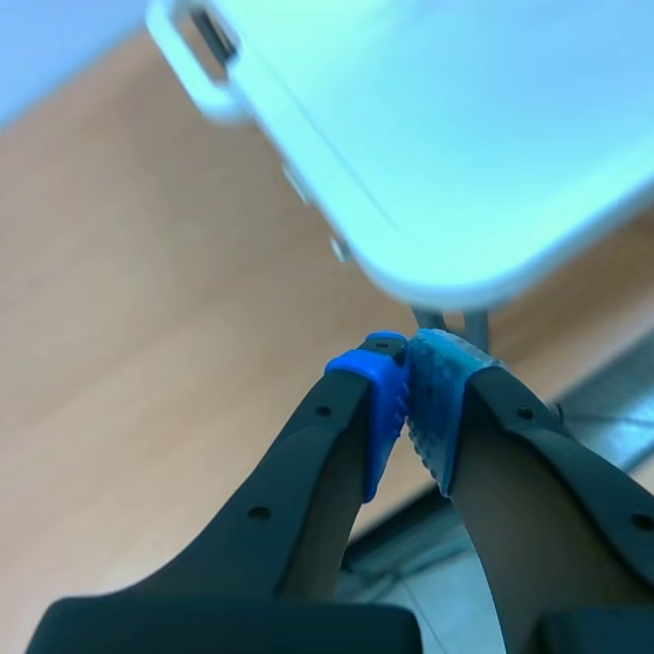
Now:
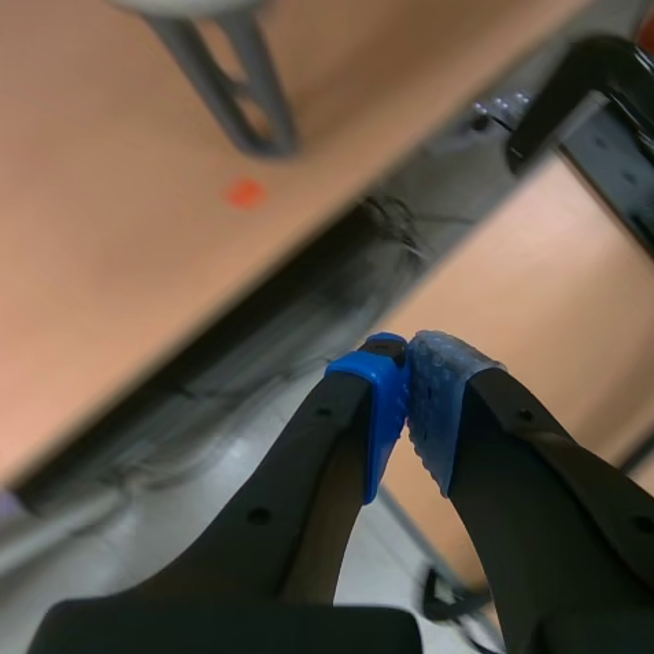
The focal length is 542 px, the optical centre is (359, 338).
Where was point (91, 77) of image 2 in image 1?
[332, 321]
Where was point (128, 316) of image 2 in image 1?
hidden
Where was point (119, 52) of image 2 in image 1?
[356, 304]
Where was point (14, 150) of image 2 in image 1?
[267, 370]
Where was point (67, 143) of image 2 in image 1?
[307, 368]
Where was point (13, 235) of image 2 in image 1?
[255, 436]
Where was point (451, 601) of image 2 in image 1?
out of view
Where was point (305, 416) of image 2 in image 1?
on the gripper
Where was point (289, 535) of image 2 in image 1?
on the gripper
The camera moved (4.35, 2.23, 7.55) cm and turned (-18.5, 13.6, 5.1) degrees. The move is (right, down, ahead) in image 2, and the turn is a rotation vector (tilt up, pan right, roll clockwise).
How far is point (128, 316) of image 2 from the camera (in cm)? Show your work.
Match in image 1: hidden, so can't triangulate
Depth by eye ≈ 38.8 cm
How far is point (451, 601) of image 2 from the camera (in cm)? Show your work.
Match in image 1: out of view, so can't triangulate
Depth by eye ≈ 35.7 cm
